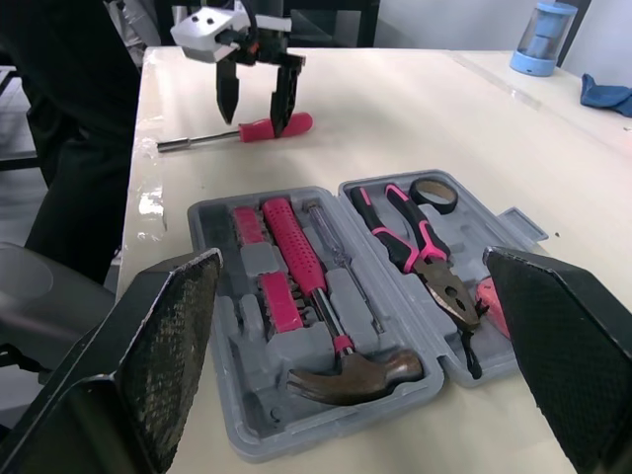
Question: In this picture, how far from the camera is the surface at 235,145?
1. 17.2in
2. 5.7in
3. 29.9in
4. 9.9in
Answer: 1

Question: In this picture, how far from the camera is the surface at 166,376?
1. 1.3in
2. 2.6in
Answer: 2

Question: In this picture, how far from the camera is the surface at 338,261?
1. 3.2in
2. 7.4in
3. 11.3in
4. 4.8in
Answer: 3

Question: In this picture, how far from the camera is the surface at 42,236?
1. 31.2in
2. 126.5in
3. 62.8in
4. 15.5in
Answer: 1

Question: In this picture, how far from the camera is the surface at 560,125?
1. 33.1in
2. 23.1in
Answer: 2

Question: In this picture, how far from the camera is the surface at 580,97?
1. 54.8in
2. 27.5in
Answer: 2

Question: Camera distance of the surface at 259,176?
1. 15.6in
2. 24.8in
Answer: 1

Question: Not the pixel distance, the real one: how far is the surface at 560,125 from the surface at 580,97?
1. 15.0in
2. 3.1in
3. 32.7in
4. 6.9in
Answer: 4

